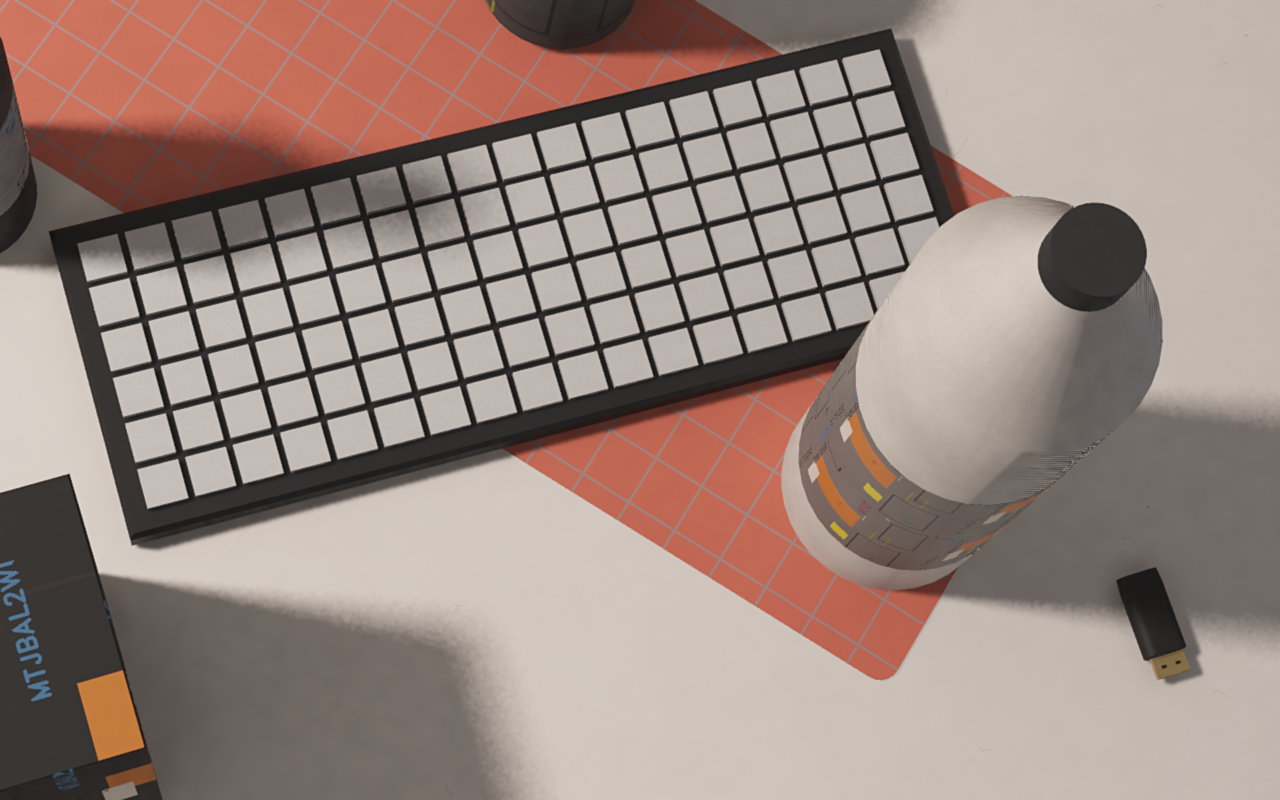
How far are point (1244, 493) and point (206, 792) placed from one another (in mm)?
439

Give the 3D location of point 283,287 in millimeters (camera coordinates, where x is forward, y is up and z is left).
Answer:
(1144, 45, 142)

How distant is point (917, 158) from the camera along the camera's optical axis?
1.192 m

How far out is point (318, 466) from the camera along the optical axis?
3.698 feet

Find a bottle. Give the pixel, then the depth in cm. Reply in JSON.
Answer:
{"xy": [974, 388], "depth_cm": 92.2}

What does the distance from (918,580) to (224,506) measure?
0.275m

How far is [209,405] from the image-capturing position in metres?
1.125

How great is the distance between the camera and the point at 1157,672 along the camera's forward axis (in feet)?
3.789

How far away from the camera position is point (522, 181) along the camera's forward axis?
3.832 ft

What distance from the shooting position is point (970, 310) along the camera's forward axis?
0.913m

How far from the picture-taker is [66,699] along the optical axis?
0.940 m

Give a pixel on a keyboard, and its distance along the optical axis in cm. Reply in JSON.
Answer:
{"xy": [497, 282], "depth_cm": 115.2}

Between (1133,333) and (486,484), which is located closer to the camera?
(1133,333)

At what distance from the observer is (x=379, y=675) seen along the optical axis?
1.124 meters

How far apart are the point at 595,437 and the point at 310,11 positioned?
215 mm

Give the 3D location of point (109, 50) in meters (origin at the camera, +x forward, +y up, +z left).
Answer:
(1.175, 0.143, 0.217)

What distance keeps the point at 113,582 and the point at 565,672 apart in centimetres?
18.0

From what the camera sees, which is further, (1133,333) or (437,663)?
(437,663)

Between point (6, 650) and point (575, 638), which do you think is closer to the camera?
point (6, 650)
